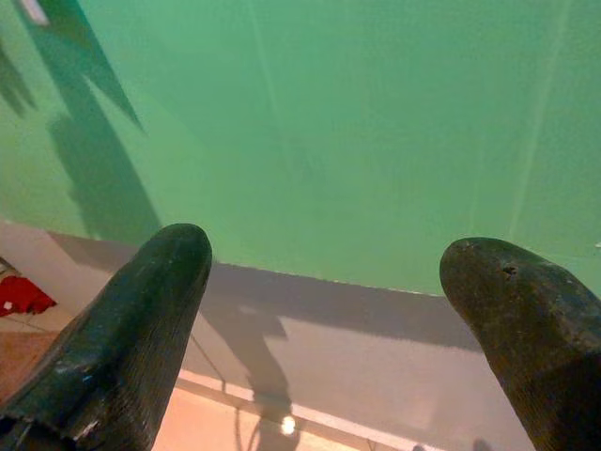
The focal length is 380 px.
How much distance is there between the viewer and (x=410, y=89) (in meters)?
0.175

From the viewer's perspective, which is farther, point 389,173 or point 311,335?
point 311,335

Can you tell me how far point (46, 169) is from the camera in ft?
1.171

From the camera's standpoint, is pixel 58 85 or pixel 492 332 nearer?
pixel 492 332

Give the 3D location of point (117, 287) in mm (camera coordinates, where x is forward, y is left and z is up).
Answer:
(68, 33, -12)

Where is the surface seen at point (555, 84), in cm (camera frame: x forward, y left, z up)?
(15.2, -10.2, 5.5)

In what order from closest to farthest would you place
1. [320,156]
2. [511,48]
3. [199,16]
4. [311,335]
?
1. [511,48]
2. [199,16]
3. [320,156]
4. [311,335]

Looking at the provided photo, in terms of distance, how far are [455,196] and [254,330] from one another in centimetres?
36.3

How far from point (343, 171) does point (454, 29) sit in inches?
3.67

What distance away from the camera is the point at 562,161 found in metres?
0.171

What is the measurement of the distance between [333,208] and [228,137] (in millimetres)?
81

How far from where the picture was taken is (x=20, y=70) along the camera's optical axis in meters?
0.271

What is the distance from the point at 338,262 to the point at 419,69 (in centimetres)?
15.5

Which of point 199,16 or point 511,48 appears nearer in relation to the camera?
point 511,48

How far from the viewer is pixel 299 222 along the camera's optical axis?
0.270 meters

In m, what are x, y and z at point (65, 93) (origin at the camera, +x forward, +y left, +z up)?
(0.270, 0.170, 0.091)

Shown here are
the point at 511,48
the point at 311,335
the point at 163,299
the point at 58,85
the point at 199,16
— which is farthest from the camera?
the point at 311,335

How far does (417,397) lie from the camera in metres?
0.457

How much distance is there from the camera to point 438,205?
0.697 feet

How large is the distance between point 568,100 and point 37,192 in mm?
463

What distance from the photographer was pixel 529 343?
0.226ft

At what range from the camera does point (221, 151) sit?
251 millimetres

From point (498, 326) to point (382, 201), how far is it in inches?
6.03
